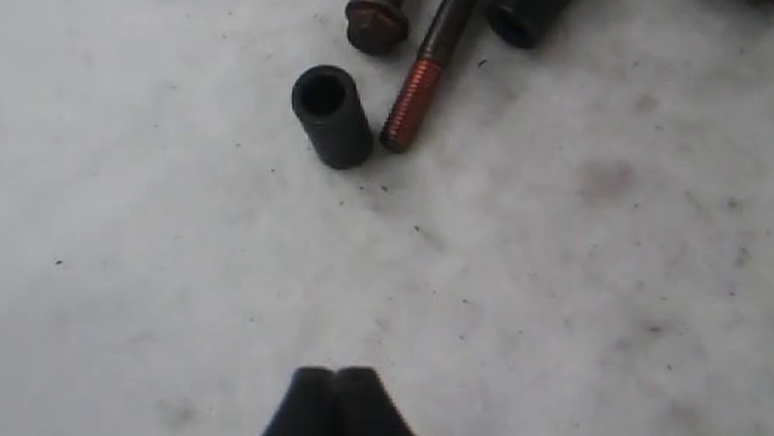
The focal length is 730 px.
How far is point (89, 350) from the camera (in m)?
0.223
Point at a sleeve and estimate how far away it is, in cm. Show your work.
Location: (332, 114)
Edge pixels: (305, 127), (362, 107)
Size in the image = √((362 − 305)² + (127 − 107)²) = 60 px
Actual size ≈ 1.7 cm
Distance from the camera = focal length × actual size / size in the image = 730 × 1.7 / 60 = 20.7 cm
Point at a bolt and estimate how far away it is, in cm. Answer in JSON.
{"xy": [448, 24], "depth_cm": 21.6}
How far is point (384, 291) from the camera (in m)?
0.208
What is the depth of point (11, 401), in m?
0.224
